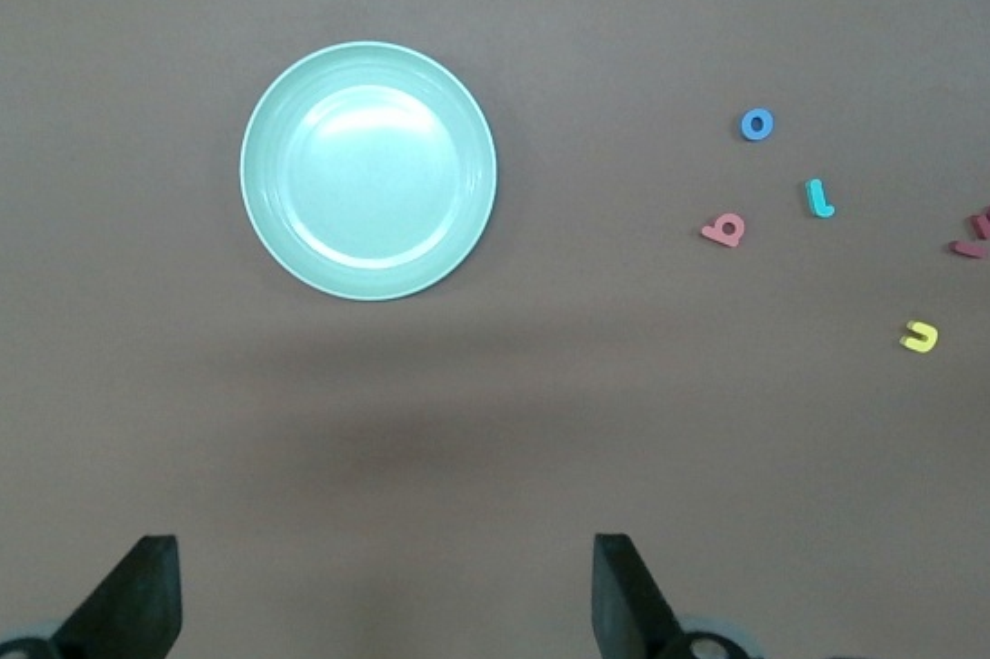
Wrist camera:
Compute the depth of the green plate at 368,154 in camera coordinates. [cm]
56.0 centimetres

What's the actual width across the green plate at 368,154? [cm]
19.7 centimetres

